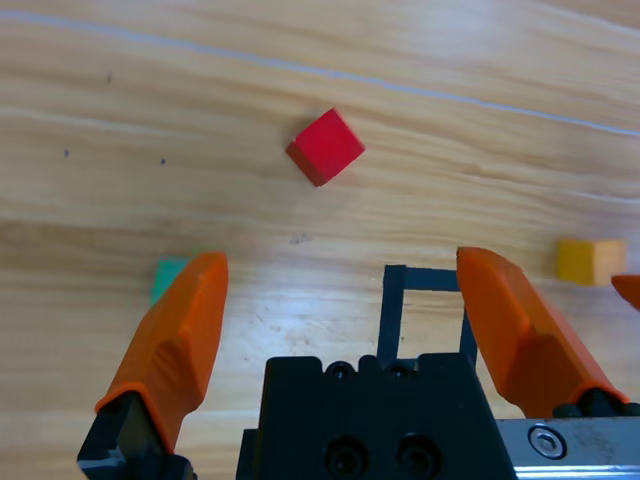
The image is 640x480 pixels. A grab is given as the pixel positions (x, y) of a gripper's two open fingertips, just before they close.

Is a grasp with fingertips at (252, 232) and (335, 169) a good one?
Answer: No

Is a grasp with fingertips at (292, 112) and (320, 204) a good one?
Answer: Yes

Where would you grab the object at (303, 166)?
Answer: [[291, 126], [350, 174]]

